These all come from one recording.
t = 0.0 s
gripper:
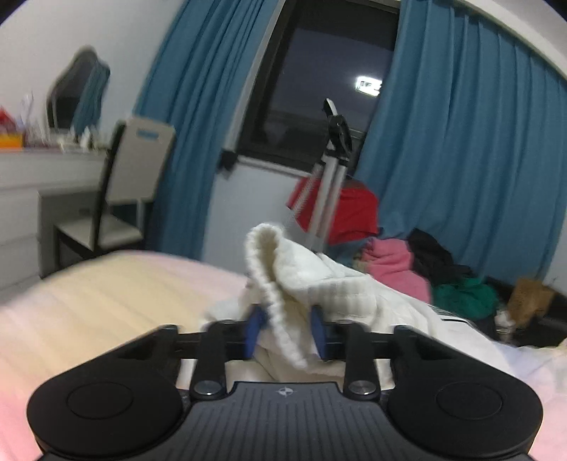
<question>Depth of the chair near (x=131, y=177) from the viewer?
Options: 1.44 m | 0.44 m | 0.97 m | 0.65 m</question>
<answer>0.97 m</answer>
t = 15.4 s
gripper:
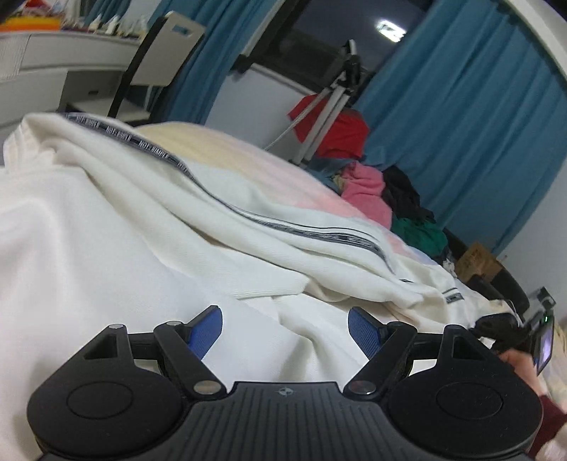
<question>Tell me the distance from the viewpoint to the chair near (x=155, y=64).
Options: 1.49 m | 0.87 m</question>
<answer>0.87 m</answer>
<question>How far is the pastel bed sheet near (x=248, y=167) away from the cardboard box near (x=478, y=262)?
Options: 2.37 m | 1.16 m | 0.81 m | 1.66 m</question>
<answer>1.66 m</answer>
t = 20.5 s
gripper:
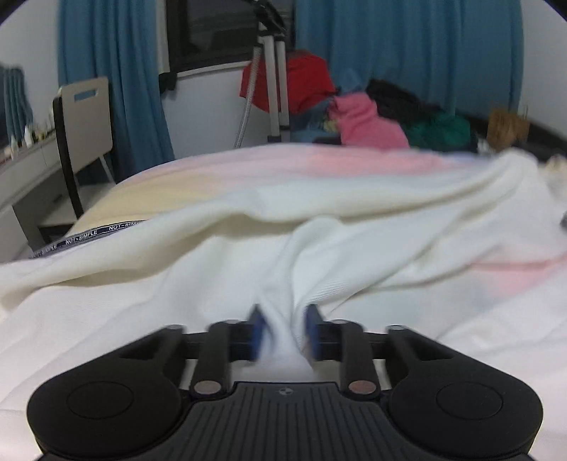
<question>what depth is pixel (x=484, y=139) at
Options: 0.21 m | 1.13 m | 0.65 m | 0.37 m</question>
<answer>1.13 m</answer>
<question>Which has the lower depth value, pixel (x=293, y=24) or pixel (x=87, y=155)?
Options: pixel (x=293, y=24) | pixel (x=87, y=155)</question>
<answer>pixel (x=87, y=155)</answer>
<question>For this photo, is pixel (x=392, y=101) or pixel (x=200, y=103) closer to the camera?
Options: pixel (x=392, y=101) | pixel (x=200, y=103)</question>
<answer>pixel (x=392, y=101)</answer>
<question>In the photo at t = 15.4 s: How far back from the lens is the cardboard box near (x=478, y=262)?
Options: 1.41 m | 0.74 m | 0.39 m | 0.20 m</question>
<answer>1.41 m</answer>
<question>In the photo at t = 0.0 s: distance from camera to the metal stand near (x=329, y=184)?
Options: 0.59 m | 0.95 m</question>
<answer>0.95 m</answer>
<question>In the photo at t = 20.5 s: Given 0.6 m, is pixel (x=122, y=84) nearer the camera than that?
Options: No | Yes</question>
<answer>No</answer>
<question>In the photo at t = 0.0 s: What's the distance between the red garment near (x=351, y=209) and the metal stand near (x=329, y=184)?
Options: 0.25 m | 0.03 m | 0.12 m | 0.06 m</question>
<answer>0.25 m</answer>
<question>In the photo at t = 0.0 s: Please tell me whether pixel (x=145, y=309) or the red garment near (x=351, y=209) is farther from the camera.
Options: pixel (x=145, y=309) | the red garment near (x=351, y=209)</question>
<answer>the red garment near (x=351, y=209)</answer>
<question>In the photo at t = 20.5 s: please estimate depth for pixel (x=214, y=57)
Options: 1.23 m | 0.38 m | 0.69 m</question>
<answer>1.23 m</answer>
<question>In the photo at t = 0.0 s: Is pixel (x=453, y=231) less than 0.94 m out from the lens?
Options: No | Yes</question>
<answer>No</answer>
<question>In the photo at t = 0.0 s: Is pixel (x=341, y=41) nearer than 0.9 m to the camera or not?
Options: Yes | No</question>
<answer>No</answer>
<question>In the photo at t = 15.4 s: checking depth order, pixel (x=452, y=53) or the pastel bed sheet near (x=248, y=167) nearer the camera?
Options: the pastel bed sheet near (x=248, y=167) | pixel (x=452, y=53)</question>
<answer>the pastel bed sheet near (x=248, y=167)</answer>
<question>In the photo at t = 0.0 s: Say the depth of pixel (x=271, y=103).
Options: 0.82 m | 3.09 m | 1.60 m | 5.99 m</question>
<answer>1.60 m</answer>
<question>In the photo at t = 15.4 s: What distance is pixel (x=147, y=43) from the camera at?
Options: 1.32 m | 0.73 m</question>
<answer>0.73 m</answer>
